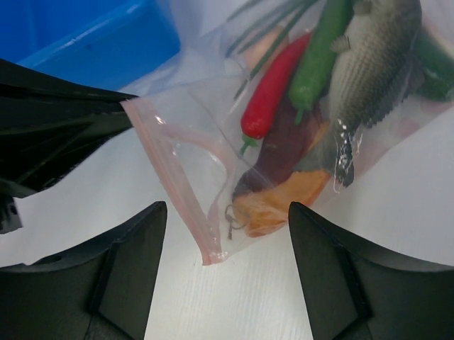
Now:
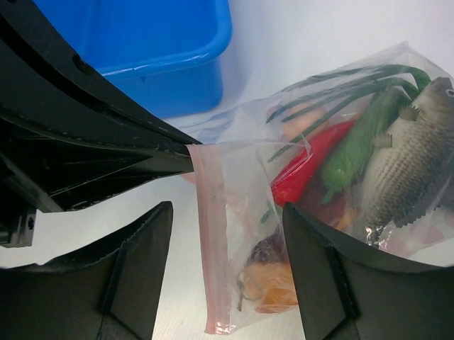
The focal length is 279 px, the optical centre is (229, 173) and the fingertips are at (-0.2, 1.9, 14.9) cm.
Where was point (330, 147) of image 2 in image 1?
[293, 66]
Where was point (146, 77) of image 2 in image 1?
[91, 44]
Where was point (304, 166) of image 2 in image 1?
[270, 92]
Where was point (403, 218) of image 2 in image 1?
[372, 118]
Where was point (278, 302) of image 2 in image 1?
[264, 224]
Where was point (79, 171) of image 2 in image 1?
[33, 155]
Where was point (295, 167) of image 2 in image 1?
[261, 96]
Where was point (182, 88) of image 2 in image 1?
[133, 46]
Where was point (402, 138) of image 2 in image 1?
[359, 36]
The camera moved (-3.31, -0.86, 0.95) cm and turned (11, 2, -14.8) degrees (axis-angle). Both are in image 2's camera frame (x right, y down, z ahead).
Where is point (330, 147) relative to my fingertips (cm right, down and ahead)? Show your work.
Same point in image 1: (293, 66)
Lens distortion: small
Without the rotation = (293, 66) rotated by (-11, -2, 14.8) degrees = (297, 141)
Parallax in x = 297 - 330 = -33 px
Pixels from centre = 297 - 229 = 68 px
Depth = (focal length * move right - pixels from centre * move ahead) / parallax = (279 * (-3.31) - 68 * 0.95) / (-33) = (-923.49 - 64.6) / (-33) = -988.09 / (-33) = 29.9 cm
Right of the camera = (x - centre x) * depth / focal length = (330 - 229) * 29.9 / 279 = 10.8 cm
Down from the camera = (y - centre y) * depth / focal length = (147 - 173) * 29.9 / 279 = -2.8 cm
Offset = (right, down, depth) - fingertips = (10.8, -2.8, 29.9) - (-0.2, 1.9, 14.9) = (11.0, -4.7, 15.0) cm
If I closed now, would that point be between the fingertips? no
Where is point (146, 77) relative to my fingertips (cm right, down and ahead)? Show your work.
Same point in image 1: (91, 44)
Lens distortion: small
Without the rotation = (91, 44) rotated by (-11, -2, 14.8) degrees = (119, 73)
Parallax in x = 119 - 146 = -27 px
Pixels from centre = 119 - 229 = -110 px
Depth = (focal length * move right - pixels from centre * move ahead) / parallax = (279 * (-3.31) - (-110) * 0.95) / (-27) = (-923.49 - (-104.5)) / (-27) = -818.99 / (-27) = 30.3 cm
Right of the camera = (x - centre x) * depth / focal length = (146 - 229) * 30.3 / 279 = -9.0 cm
Down from the camera = (y - centre y) * depth / focal length = (77 - 173) * 30.3 / 279 = -10.4 cm
Offset = (right, down, depth) - fingertips = (-9.0, -10.4, 30.3) - (-0.2, 1.9, 14.9) = (-8.8, -12.3, 15.4) cm
If I closed now, would that point be between the fingertips? no
